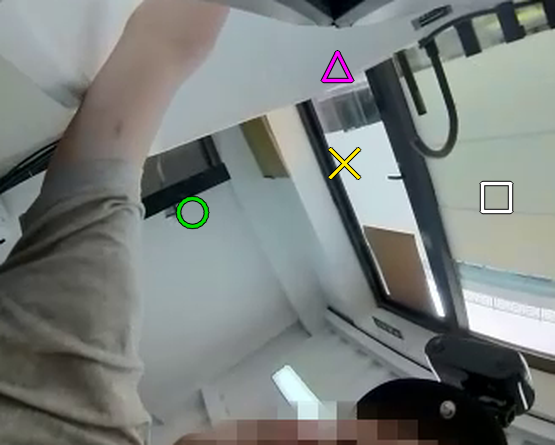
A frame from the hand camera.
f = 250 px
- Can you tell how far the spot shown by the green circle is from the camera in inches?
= 93.2
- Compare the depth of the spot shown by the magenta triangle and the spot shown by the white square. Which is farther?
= spot shown by the white square
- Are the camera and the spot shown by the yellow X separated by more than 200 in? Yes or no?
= no
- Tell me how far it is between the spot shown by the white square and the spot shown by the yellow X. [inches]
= 42.0
